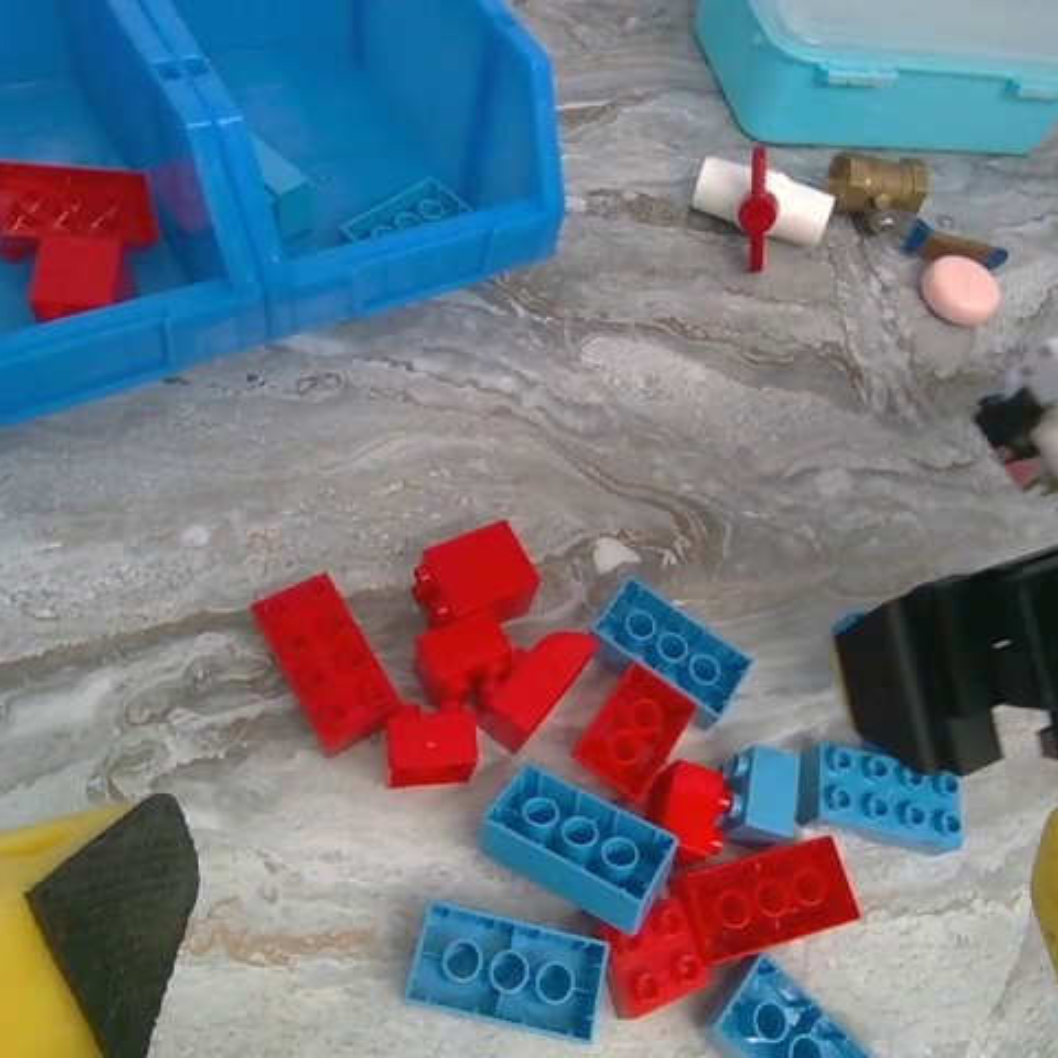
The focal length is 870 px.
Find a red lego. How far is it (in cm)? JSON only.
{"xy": [629, 743], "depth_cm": 33.9}
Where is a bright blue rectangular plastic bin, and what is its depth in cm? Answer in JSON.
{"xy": [389, 98], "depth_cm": 50.8}
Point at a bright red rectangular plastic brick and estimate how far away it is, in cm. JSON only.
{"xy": [761, 902], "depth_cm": 32.2}
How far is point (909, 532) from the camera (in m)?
0.45
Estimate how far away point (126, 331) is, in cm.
33.4
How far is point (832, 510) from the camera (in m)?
0.44
